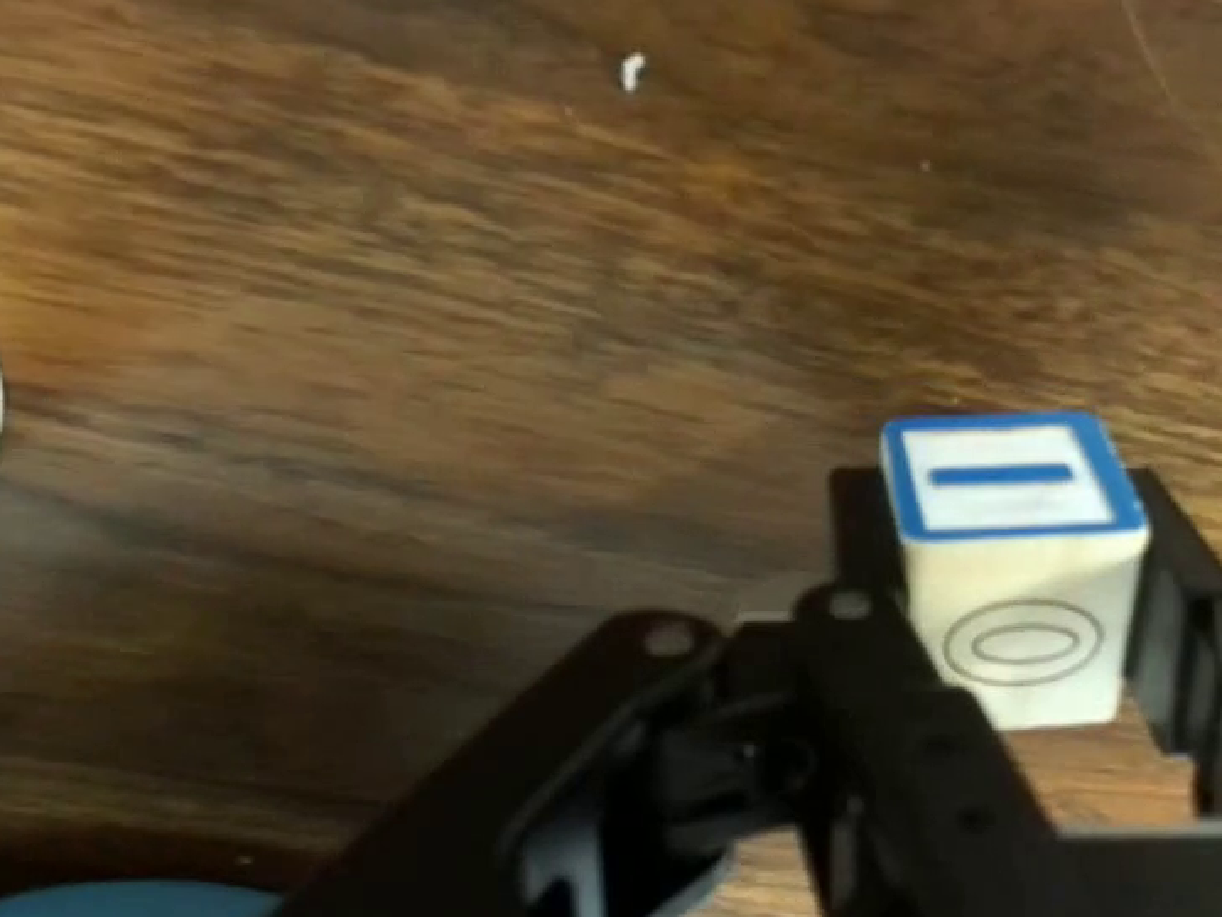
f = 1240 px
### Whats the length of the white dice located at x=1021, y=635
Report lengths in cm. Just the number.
3.9

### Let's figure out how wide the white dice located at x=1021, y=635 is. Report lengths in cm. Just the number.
2.8

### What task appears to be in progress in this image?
The gripper appears to be grasping or placing a small block.

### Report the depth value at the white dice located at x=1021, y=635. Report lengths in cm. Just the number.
14.7

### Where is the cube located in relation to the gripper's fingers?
Between the gripper's fingers

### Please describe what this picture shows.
A black gripper is positioned around a pale block with a blue-bordered top face, above a brown wooden surface, with part of a blue object visible at the bottom left edge.

